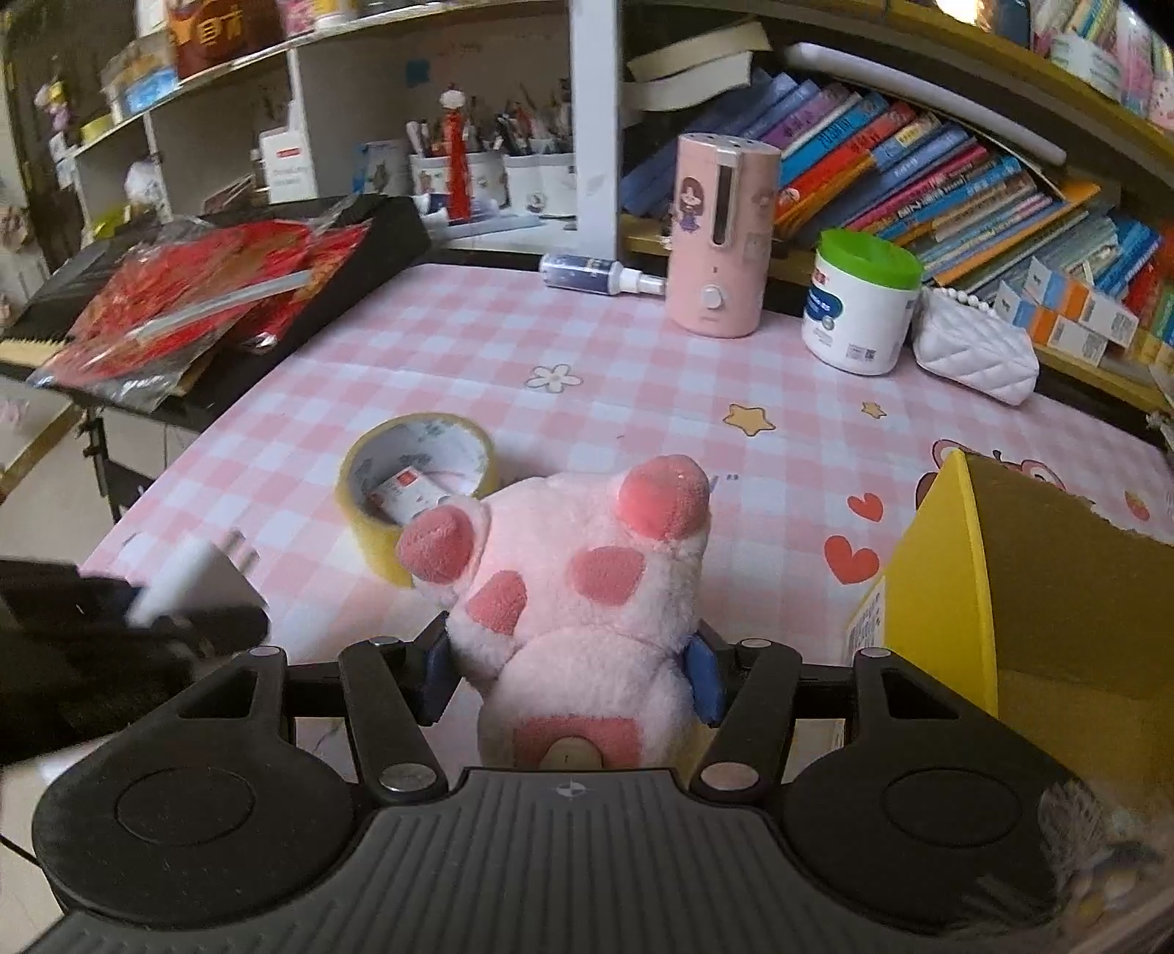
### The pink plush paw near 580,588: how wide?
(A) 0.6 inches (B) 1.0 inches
A

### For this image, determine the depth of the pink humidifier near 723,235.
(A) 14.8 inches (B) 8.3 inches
A

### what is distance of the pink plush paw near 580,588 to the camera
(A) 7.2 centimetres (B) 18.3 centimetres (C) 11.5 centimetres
C

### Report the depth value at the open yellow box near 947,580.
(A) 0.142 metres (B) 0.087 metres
A

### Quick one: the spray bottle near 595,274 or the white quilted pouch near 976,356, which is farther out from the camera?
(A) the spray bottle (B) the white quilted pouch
A

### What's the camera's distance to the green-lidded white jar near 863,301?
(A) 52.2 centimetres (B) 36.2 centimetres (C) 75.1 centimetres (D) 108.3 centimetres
B

